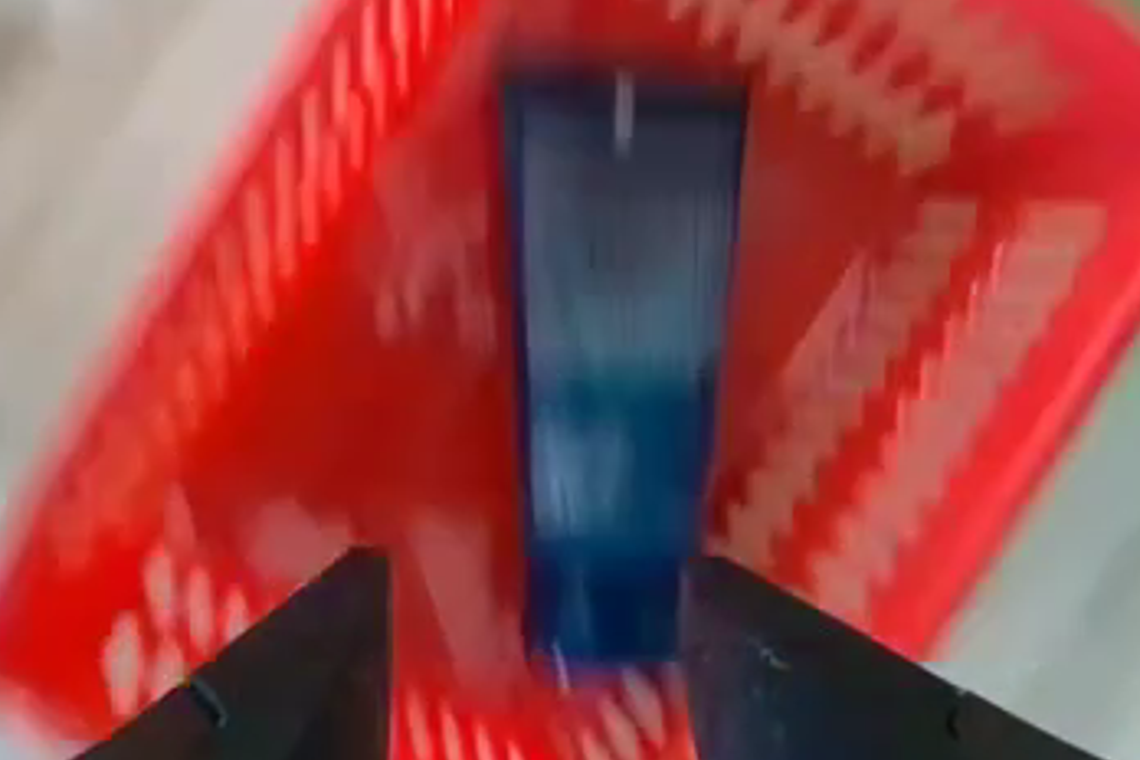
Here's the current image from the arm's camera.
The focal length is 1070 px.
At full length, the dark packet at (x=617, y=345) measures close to 3.6 inches.
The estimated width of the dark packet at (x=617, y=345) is 1.2 inches.
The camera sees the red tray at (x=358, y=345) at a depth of 7.0 inches.
